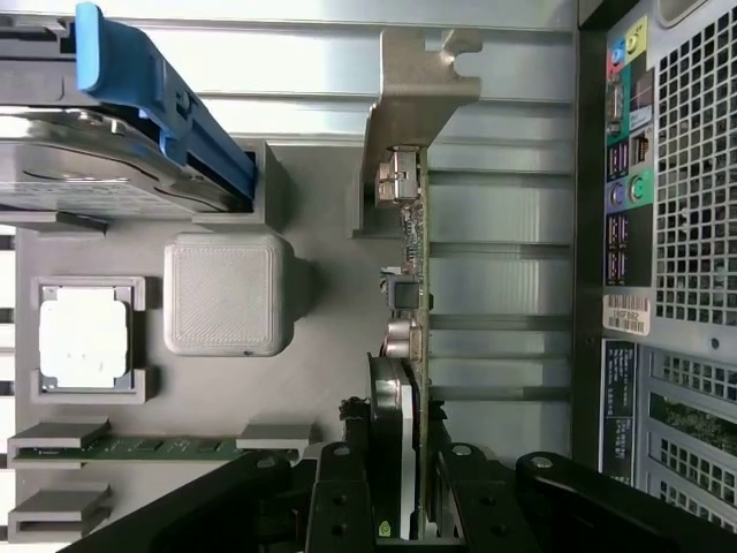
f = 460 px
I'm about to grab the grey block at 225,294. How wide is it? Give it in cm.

about 2.9 cm

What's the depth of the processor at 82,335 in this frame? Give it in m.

about 0.224 m

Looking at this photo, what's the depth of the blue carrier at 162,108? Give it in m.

about 0.103 m

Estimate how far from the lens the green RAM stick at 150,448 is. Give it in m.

about 0.223 m

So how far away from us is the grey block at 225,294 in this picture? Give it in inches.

about 4.0 in

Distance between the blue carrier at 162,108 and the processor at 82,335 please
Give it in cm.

about 16.8 cm

